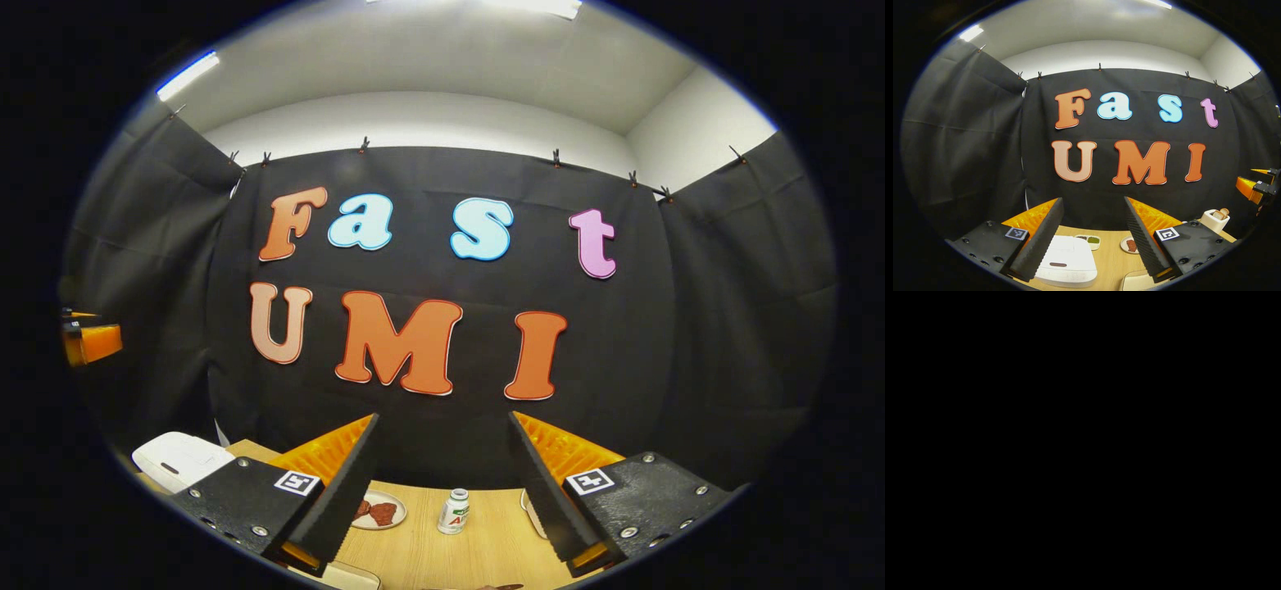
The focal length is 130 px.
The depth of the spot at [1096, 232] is 67 cm.
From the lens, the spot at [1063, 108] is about 96 cm away.
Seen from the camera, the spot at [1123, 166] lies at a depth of 76 cm.
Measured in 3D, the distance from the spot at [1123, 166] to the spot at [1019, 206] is 89 cm.
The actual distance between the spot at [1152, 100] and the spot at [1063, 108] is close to 67 cm.
